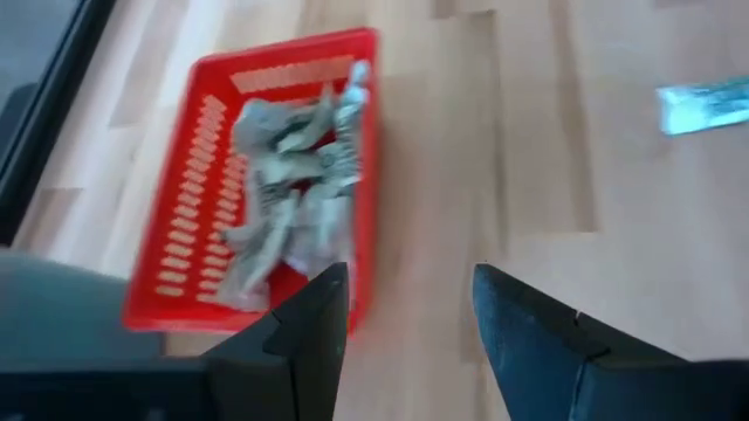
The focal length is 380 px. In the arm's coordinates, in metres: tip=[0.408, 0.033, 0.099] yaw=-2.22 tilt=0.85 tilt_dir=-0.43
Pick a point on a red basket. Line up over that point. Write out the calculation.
Red basket: at (279, 71)
Going straight down, the gripper lands at: (444, 332)
Gap right in the image ≈ -0.076 m
Gap up in the image ≈ 0.140 m
Image right, in the arm's axes = (cos(yaw), sin(yaw)) = (cos(-2.22), sin(-2.22)) = (-0.605, -0.797)
Image up, in the arm's axes = (-sin(yaw), cos(yaw)) = (0.797, -0.605)
Move = gap right × image right + gap up × image up = -0.076 × (-0.605, -0.797) + 0.140 × (0.797, -0.605) = (0.158, -0.024) m
Goal = tip + move = (0.408, 0.033) + (0.158, -0.024) = (0.566, 0.009) m
Length of the move = √(0.158² + (-0.024)²) = 0.160 m
Lined up to begin with (within 0.02 m)? 0.160 ≥ 0.02, so no
